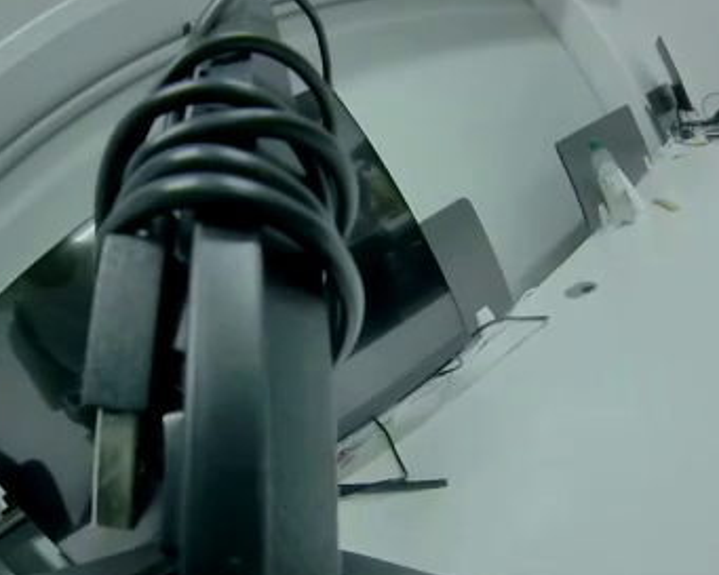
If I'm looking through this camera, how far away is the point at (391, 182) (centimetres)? 41.3 centimetres
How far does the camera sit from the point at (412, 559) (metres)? 0.260 metres
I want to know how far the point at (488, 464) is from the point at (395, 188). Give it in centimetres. 34.3 centimetres
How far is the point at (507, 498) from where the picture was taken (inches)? 11.7 inches
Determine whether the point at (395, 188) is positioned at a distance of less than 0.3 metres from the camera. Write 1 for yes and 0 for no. 0
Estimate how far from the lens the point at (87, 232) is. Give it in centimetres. 26.2 centimetres
